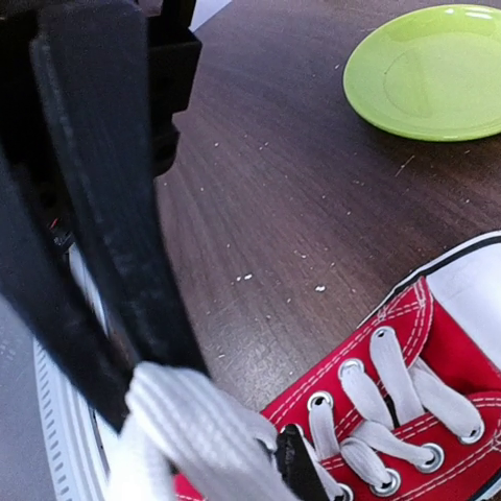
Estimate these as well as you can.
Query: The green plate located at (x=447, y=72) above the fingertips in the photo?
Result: yes
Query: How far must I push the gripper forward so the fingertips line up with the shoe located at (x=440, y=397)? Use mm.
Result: 9 mm
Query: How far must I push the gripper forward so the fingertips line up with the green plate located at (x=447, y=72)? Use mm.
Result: 170 mm
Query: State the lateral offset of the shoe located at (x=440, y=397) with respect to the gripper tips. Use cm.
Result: right: 5.4 cm
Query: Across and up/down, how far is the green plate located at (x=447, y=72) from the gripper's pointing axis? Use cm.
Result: right: 12.0 cm and up: 11.7 cm
